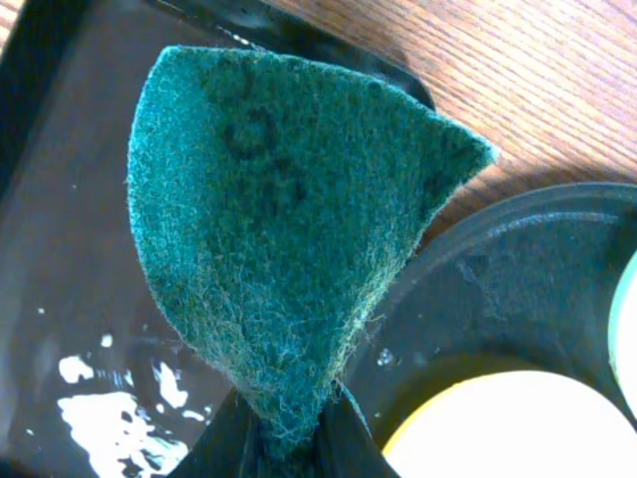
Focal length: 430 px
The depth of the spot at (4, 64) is 171 mm.
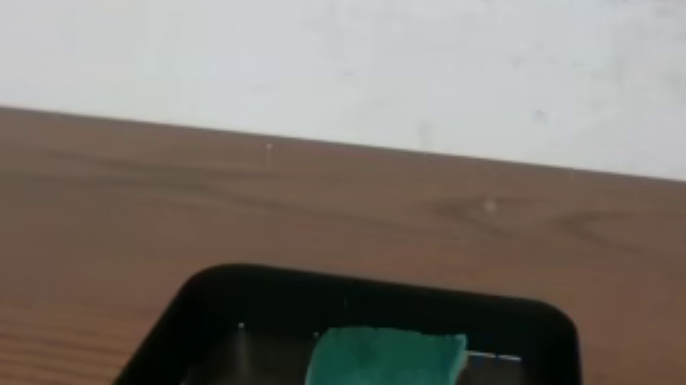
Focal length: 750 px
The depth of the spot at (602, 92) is 574 mm.
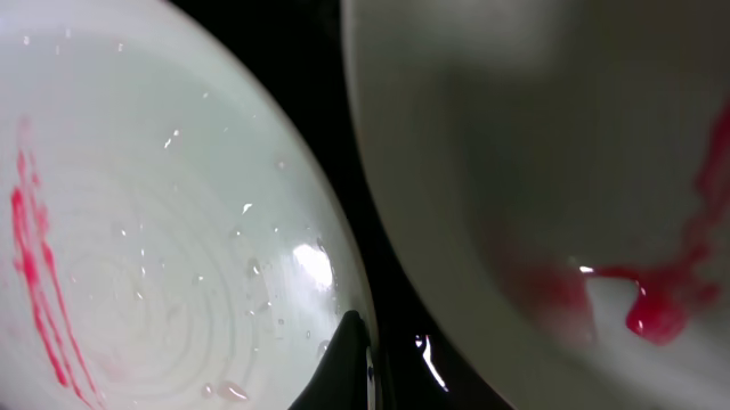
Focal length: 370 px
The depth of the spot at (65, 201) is 115 mm.
